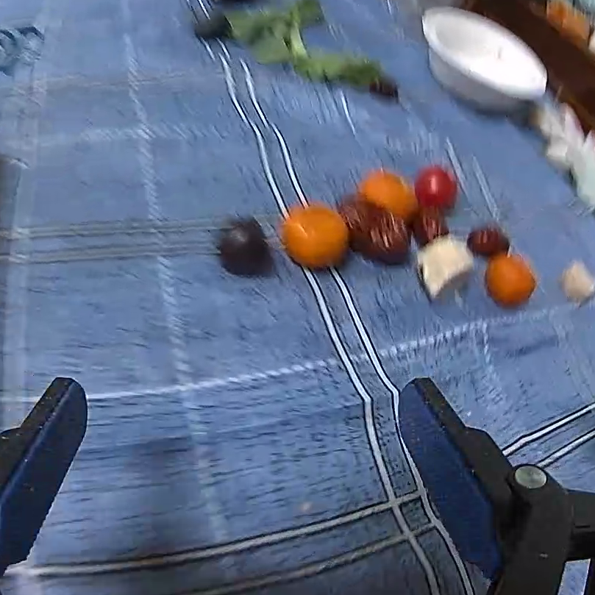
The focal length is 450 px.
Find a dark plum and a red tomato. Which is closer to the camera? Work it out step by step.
Dark plum: at (243, 246), depth ~ 20.4 cm
Red tomato: at (435, 187), depth ~ 26.7 cm
Comparison: 20.4 < 26.7
Answer: dark plum
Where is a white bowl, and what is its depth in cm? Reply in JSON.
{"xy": [484, 59], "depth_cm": 43.7}
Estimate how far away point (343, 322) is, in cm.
20.9
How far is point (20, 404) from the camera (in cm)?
15.3
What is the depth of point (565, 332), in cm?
23.2
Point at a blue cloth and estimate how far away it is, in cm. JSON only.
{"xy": [113, 176], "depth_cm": 24.1}
